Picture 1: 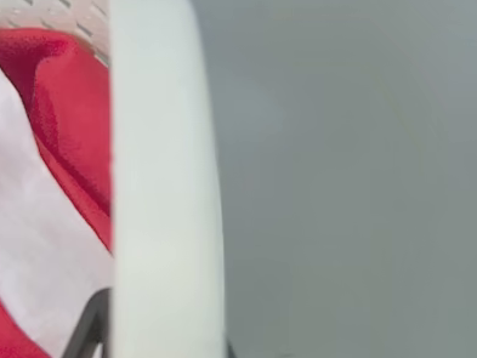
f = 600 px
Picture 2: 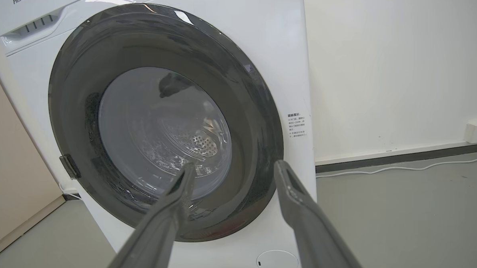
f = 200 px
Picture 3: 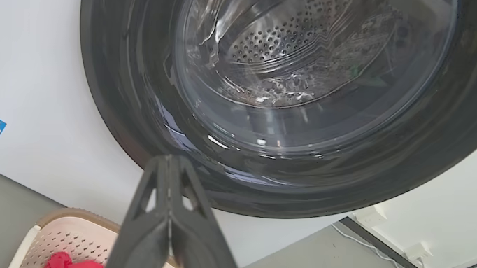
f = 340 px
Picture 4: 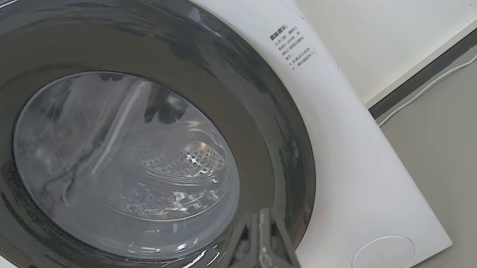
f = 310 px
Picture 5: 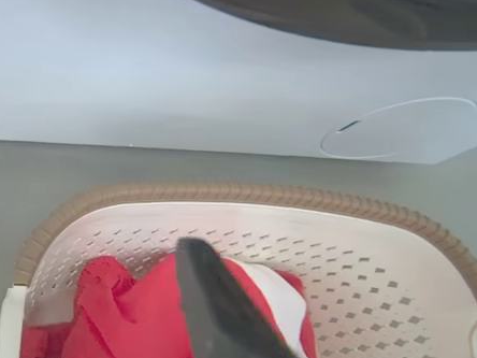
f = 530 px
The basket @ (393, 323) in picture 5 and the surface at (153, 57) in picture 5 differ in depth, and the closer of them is the surface at (153, 57) in picture 5.
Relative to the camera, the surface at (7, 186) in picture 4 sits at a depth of 39.5 centimeters.
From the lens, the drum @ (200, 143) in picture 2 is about 42.9 centimeters away.
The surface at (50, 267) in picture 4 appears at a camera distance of 45.0 centimeters.
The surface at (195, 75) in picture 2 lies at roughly 30.9 centimeters from the camera.
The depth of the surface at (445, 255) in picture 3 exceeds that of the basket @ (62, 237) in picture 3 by 115.0 centimeters.
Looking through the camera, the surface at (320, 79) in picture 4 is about 31.8 centimeters away.
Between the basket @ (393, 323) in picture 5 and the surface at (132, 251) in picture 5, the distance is 18.0 centimeters.
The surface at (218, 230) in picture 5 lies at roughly 32.8 centimeters from the camera.
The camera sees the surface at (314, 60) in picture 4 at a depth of 31.1 centimeters.
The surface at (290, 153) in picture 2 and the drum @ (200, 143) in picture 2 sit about 19.2 centimeters from each other.
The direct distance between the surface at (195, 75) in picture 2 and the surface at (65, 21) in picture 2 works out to 24.1 centimeters.
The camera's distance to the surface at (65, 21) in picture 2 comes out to 30.9 centimeters.
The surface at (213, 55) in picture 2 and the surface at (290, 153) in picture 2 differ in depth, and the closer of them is the surface at (213, 55) in picture 2.
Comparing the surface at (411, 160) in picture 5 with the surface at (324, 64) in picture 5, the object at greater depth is the surface at (411, 160) in picture 5.
